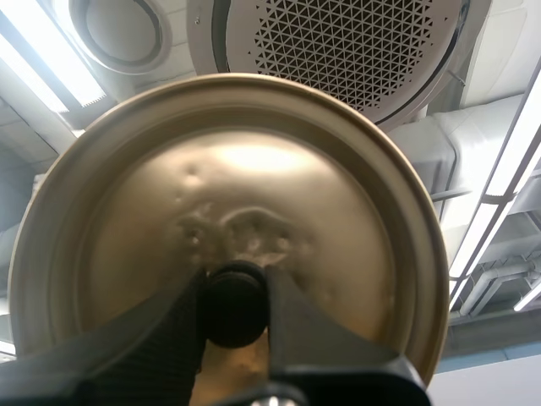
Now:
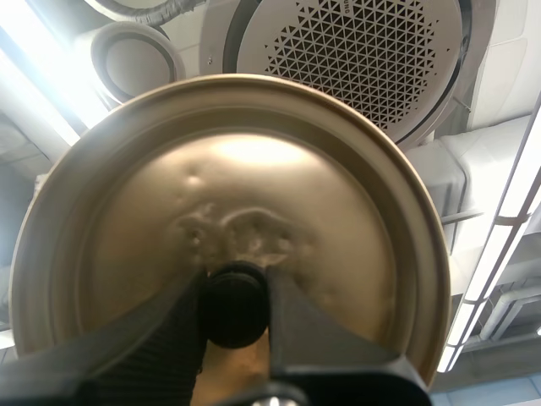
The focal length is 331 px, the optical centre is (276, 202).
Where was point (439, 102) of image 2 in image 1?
[433, 75]
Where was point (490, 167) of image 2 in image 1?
[480, 145]
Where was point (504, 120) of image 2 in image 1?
[497, 98]
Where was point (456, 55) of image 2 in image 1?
[454, 24]
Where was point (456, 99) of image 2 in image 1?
[451, 72]
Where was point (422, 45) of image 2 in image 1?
[419, 12]
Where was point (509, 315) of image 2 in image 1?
[488, 292]
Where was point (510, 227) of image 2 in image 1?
[495, 206]
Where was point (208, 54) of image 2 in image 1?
[195, 14]
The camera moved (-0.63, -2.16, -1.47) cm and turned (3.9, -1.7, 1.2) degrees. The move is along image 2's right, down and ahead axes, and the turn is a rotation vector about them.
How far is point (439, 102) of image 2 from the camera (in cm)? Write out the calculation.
Same point in image 1: (433, 75)
Lens distortion: small
Without the rotation = (433, 75) rotated by (-3.9, 1.7, -1.2) degrees = (439, 95)
Disparity in y = 95 - 102 = -7 px, too small to triangulate
Estimated depth ≈ 114.2 cm
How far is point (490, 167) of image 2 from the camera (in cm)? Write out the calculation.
Same point in image 1: (480, 145)
Lens distortion: small
Without the rotation = (480, 145) rotated by (-3.9, 1.7, -1.2) degrees = (491, 163)
Disparity in y = 163 - 167 = -4 px, too small to triangulate
Estimated depth ≈ 160.5 cm
